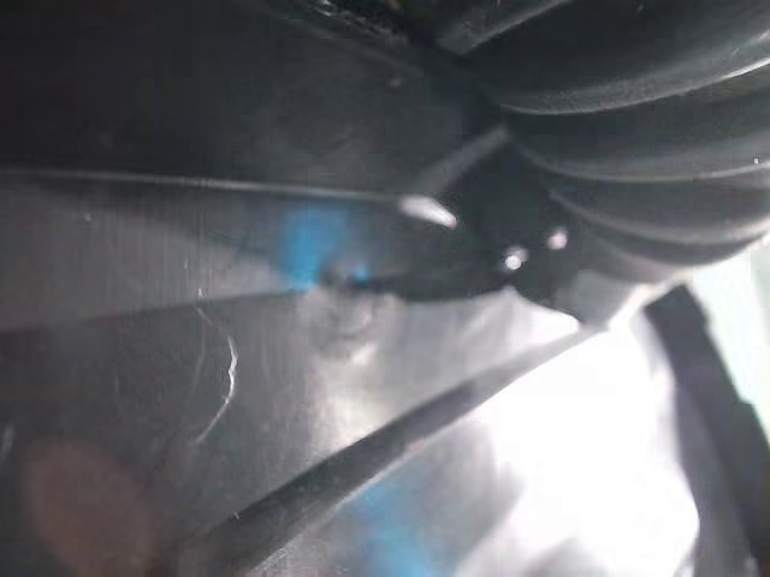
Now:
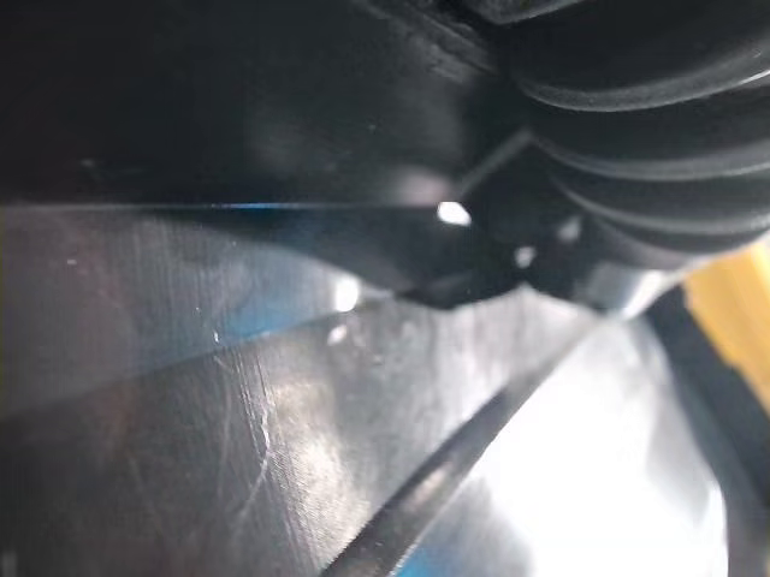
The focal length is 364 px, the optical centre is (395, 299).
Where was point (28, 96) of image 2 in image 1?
on the gripper
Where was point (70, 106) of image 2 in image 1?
on the gripper
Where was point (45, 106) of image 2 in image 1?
on the gripper
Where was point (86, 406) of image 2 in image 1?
on the gripper
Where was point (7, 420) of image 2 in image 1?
on the gripper
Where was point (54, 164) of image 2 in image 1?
on the gripper
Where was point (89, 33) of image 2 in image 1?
on the gripper
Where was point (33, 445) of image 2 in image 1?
on the gripper
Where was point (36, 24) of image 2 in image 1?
on the gripper
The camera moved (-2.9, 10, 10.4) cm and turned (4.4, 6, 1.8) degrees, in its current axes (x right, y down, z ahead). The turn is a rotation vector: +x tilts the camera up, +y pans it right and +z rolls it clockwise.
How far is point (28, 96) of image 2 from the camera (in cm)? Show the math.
Same point in image 1: it moves with the camera, so can't triangulate
Estimated depth: about 4.2 cm
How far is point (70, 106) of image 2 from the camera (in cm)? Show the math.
Same point in image 1: it moves with the camera, so can't triangulate
Estimated depth: about 4.4 cm
